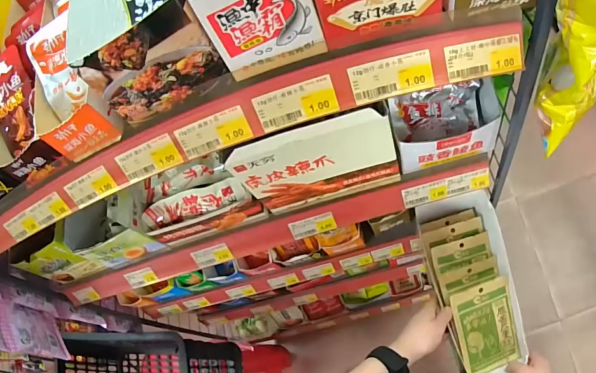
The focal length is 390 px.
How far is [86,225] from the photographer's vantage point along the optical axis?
534 millimetres

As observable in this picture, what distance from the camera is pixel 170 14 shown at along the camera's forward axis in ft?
0.712

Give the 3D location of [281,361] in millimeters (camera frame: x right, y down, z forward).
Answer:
(-83, 594, 1272)

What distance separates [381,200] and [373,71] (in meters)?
0.250

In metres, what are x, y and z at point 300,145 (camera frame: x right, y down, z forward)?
(0.002, -0.039, 0.383)

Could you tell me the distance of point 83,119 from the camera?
277mm

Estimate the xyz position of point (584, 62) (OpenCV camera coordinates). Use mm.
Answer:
(195, -96, 214)

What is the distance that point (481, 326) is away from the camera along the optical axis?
19.31 inches

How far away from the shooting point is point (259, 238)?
53.5cm

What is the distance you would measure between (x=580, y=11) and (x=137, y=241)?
52.4 cm

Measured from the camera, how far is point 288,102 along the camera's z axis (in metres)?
0.287

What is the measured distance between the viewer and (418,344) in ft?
1.398

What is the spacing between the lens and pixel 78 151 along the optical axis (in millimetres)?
311

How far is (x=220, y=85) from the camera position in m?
0.282
